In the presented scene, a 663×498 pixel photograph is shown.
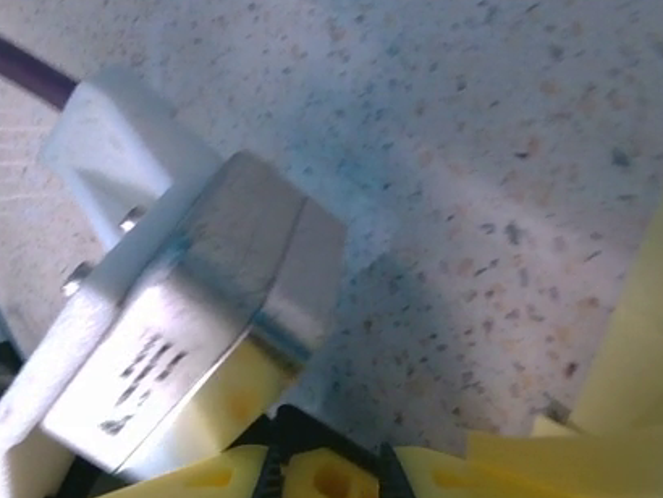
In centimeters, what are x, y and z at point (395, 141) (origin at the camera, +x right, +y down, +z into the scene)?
(1.5, -2.6, 15.4)

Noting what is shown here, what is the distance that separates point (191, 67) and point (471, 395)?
148 mm

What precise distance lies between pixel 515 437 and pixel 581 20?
86 mm

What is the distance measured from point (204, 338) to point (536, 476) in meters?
0.088

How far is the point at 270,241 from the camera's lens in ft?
0.300

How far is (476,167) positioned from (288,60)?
2.80 inches

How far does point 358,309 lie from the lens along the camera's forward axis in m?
0.172

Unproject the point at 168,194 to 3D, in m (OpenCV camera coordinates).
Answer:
(-0.024, -0.008, 0.093)

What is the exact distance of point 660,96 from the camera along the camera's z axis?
107 mm

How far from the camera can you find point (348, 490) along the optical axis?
0.141 m

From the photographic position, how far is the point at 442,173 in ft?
0.473

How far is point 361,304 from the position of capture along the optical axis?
0.170 metres

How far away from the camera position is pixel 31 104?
1.179 ft

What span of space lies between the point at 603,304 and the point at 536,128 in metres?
0.036

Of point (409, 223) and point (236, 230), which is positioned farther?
point (409, 223)

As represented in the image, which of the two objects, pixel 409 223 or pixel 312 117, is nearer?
pixel 409 223

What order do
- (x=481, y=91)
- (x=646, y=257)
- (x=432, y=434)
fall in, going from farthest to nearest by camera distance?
(x=432, y=434)
(x=481, y=91)
(x=646, y=257)

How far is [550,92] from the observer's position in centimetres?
12.2

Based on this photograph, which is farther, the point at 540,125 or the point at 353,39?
the point at 353,39

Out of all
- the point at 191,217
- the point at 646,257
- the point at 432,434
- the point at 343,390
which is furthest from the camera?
the point at 343,390

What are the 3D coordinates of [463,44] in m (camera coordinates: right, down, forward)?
(0.028, -0.044, 0.135)

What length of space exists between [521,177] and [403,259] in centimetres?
3.9

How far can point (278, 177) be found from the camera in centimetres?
10.8
